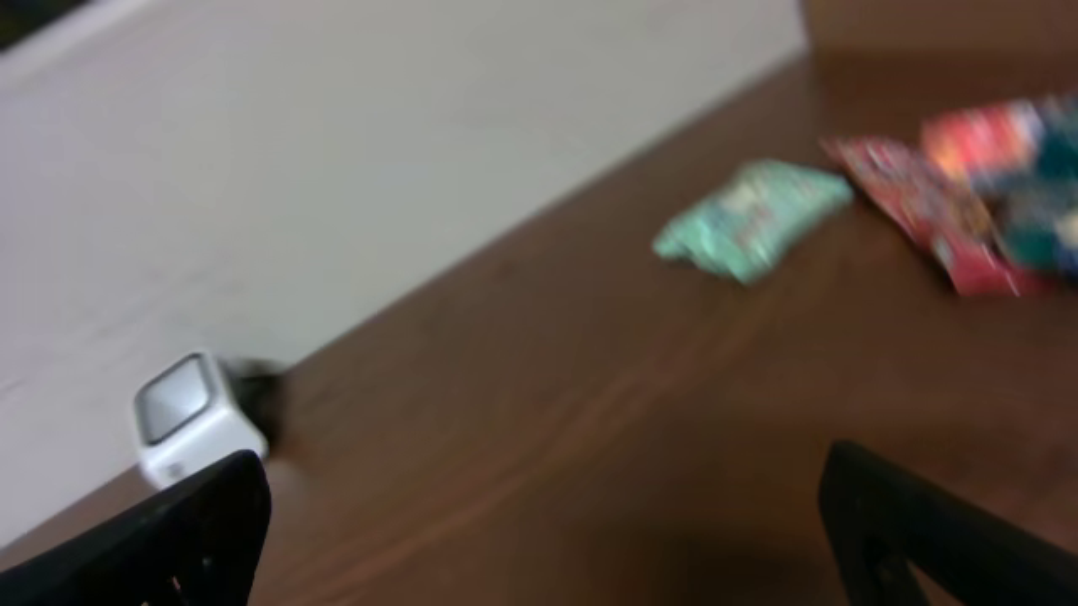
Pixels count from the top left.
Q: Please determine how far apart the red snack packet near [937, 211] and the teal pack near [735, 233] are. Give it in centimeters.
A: About 12.0 cm
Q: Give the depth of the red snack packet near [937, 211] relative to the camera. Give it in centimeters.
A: About 33.6 cm
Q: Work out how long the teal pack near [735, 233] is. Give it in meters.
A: About 0.122 m
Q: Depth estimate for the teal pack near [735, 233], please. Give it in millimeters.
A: About 394 mm
